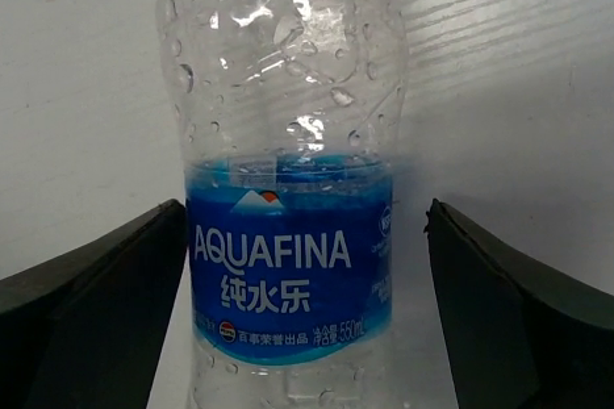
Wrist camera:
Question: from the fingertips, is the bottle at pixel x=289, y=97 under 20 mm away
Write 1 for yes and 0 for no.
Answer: 0

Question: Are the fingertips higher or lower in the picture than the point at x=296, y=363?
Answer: higher

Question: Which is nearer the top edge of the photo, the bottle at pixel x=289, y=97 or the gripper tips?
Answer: the bottle at pixel x=289, y=97

